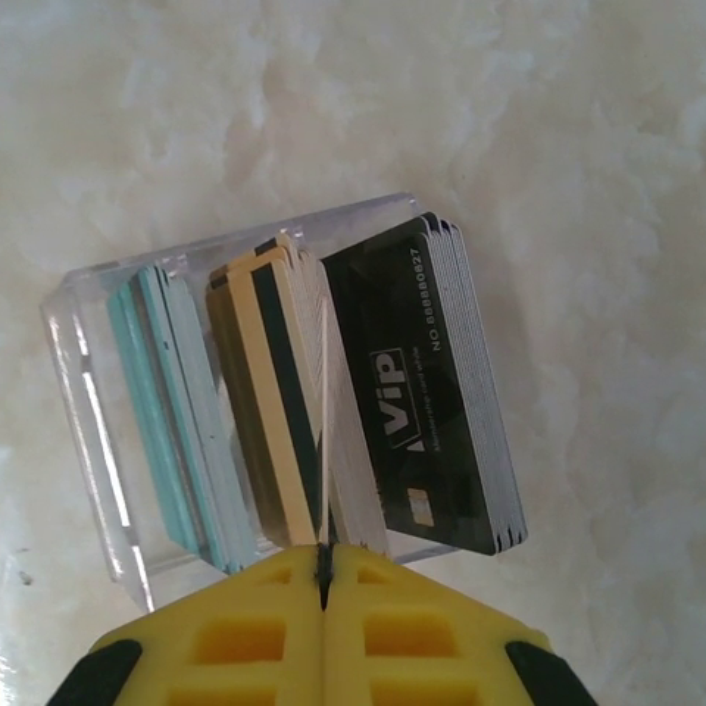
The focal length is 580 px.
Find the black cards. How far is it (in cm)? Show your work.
Location: (433, 383)
Edge pixels: (387, 230), (464, 549)
Apparent span = sqrt((464 - 387)^2 + (549 - 230)^2) = 328 px
Physical span: about 8.9 cm
Depth = focal length * physical span / apparent span = 580 * 8.9 / 328 = 15.7 cm
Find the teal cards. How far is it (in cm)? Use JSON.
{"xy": [168, 427], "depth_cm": 16.9}
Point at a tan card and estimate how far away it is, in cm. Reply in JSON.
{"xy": [336, 427], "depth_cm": 15.2}
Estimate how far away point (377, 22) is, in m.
0.225
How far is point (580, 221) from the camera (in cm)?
24.2
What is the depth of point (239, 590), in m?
0.075
